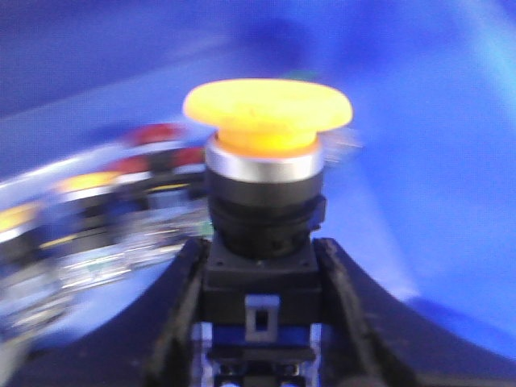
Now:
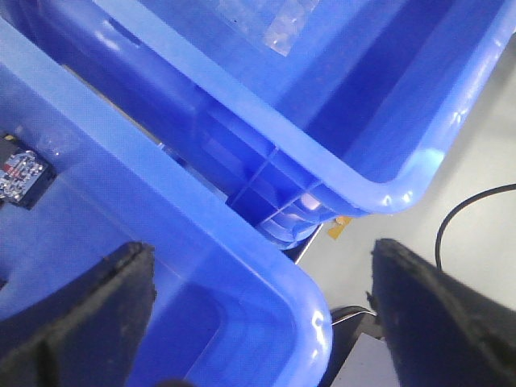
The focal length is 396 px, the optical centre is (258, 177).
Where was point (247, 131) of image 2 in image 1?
out of view
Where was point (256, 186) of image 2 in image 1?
out of view
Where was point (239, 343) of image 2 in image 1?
out of view
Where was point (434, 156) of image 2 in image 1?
out of view
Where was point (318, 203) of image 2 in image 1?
out of view
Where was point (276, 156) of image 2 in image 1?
out of view
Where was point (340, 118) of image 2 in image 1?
out of view
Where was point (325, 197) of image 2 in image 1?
out of view
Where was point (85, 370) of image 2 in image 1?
on the gripper
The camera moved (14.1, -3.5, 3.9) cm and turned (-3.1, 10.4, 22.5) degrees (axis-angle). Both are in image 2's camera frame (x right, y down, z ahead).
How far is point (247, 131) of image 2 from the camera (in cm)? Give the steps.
Same point in image 1: out of view, so can't triangulate
Estimated depth ≈ 21.1 cm
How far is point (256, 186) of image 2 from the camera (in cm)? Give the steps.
Same point in image 1: out of view, so can't triangulate
Estimated depth ≈ 26.7 cm
